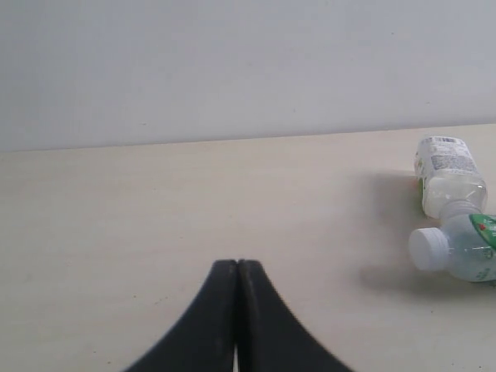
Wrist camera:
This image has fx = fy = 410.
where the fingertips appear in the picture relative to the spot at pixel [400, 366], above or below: above
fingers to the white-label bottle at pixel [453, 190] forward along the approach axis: 33.0 cm
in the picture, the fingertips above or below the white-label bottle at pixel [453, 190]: below
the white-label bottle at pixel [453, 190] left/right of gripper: right
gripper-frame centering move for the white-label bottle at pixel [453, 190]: right 24.1 cm and down 10.1 cm
